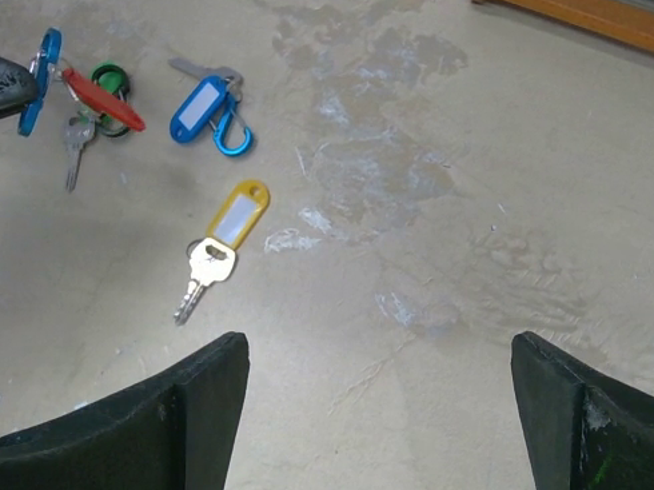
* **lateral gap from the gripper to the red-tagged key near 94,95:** 14 cm left
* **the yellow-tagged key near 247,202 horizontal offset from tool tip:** 8 cm left
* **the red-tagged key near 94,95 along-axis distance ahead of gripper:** 15 cm
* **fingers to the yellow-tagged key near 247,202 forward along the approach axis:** 16 cm
